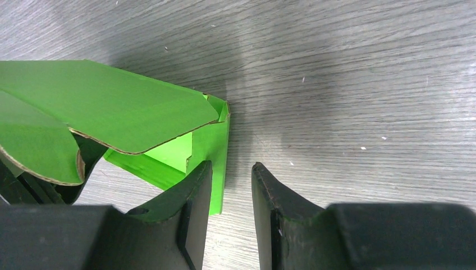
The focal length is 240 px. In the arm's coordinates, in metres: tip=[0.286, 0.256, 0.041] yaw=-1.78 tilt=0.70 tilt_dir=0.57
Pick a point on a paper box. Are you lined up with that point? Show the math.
Paper box: at (159, 123)
Going straight down, the gripper lands at: (252, 149)
Error right in the picture ≈ -0.010 m
Error up in the picture ≈ 0.039 m
Picture right, in the arm's axes = (cos(yaw), sin(yaw)) = (cos(-1.78), sin(-1.78)) = (-0.208, -0.978)
Picture up, in the arm's axes = (-sin(yaw), cos(yaw)) = (0.978, -0.208)
Move = error right × picture right + error up × picture up = -0.010 × (-0.208, -0.978) + 0.039 × (0.978, -0.208) = (0.040, 0.002) m
Goal = tip + move = (0.286, 0.256) + (0.040, 0.002) = (0.326, 0.258) m
Distance to move = √(0.040² + 0.002²) = 0.040 m
Lined up (within 0.02 m)? 0.040 ≥ 0.02, so no
